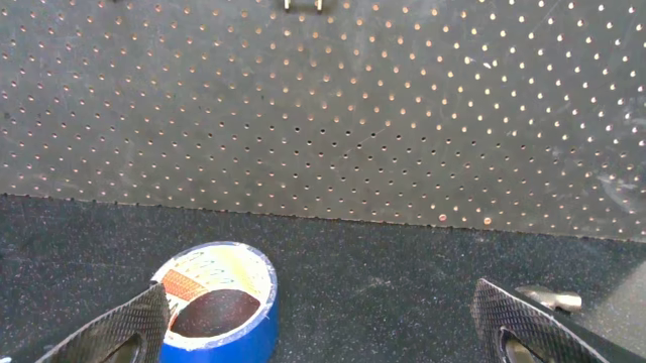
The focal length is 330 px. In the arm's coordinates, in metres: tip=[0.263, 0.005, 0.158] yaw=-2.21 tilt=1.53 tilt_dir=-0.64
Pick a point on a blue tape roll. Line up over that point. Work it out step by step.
Blue tape roll: at (245, 346)
Going straight down, the gripper lands: below the picture
Error right in the picture ≈ -0.039 m
Error up in the picture ≈ 0.051 m
Picture right, in the arm's axes = (cos(yaw), sin(yaw)) = (cos(-2.21), sin(-2.21)) = (-0.597, -0.803)
Picture up, in the arm's axes = (-sin(yaw), cos(yaw)) = (0.803, -0.597)
Move = error right × picture right + error up × picture up = -0.039 × (-0.597, -0.803) + 0.051 × (0.803, -0.597) = (0.064, 0.001) m
Goal = tip + move = (0.263, 0.005) + (0.064, 0.001) = (0.327, 0.006) m
Distance to move = √(0.064² + 0.001²) = 0.064 m
Lined up before moving (within 0.02 m)? 0.064 ≥ 0.02, so no
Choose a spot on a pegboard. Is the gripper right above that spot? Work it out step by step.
Pegboard: at (434, 112)
Going straight down, the gripper lands: below the picture
Error right in the picture ≈ 0.107 m
Error up in the picture ≈ 0.244 m
Picture right, in the arm's axes = (cos(yaw), sin(yaw)) = (cos(-2.21), sin(-2.21)) = (-0.597, -0.803)
Picture up, in the arm's axes = (-sin(yaw), cos(yaw)) = (0.803, -0.597)
Move = error right × picture right + error up × picture up = 0.107 × (-0.597, -0.803) + 0.244 × (0.803, -0.597) = (0.132, -0.232) m
Goal = tip + move = (0.263, 0.005) + (0.132, -0.232) = (0.395, -0.227) m
Distance to move = √(0.132² + (-0.232)²) = 0.267 m
Lined up (within 0.02 m)? 0.267 ≥ 0.02, so no
